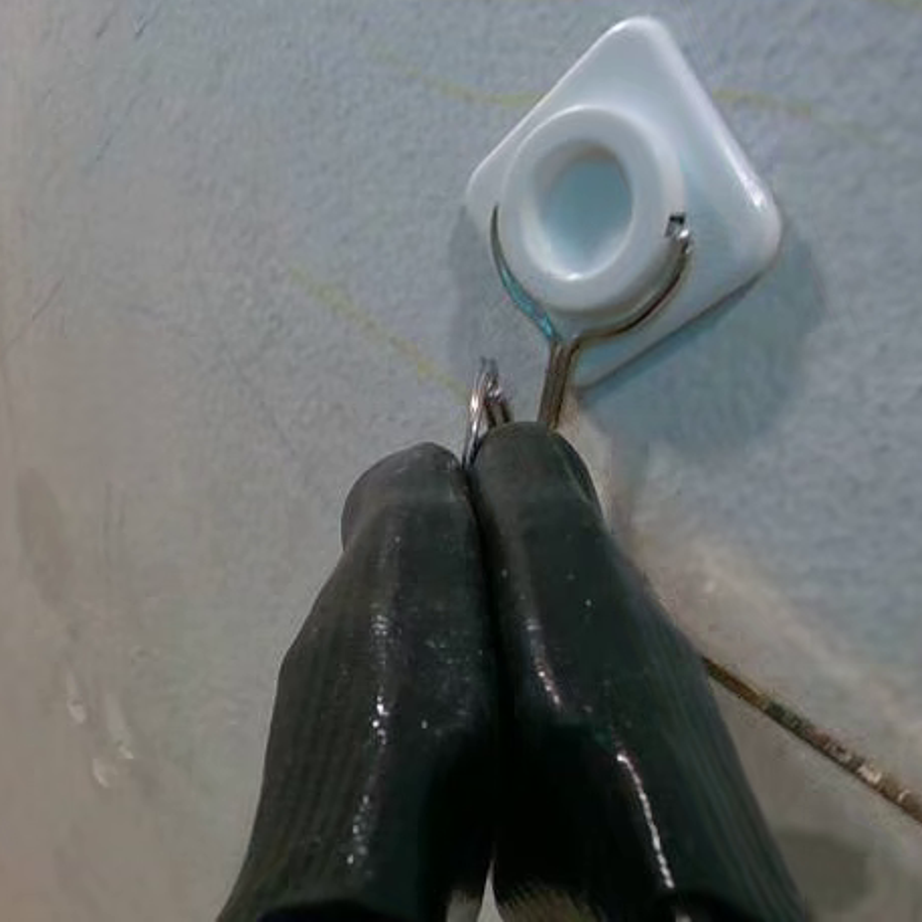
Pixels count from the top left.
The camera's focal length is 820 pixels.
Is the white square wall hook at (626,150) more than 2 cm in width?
yes
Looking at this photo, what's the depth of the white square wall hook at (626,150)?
I'd estimate 109 mm.
